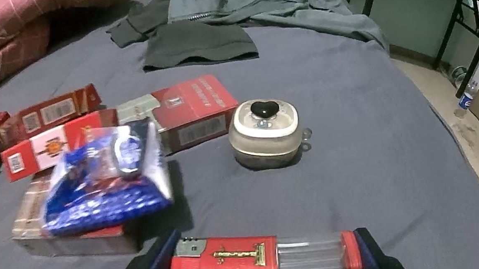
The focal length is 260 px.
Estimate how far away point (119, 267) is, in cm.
11.6
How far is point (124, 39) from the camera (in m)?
0.32
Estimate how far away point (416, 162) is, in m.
0.19
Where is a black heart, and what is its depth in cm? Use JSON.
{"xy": [265, 110], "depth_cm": 16.0}
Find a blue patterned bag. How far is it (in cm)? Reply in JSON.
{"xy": [110, 182], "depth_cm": 10.8}
